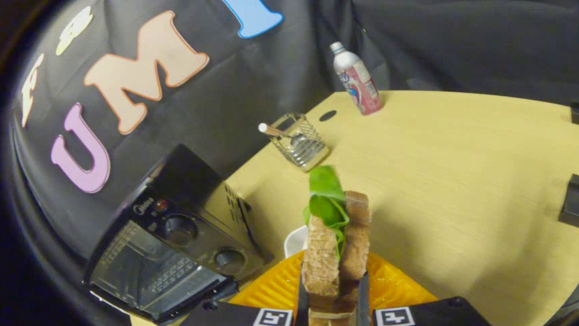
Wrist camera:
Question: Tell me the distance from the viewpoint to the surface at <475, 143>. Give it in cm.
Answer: Approximately 21.5 cm.

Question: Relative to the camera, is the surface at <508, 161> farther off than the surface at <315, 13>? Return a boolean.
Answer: False

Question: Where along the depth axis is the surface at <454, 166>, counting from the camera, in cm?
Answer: Approximately 21.5 cm.

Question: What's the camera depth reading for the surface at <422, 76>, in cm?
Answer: Approximately 67.1 cm.

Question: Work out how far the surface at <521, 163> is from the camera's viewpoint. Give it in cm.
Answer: Approximately 14.4 cm.

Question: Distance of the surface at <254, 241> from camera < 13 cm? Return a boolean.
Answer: False

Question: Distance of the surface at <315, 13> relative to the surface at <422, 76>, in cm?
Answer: Approximately 49.7 cm.

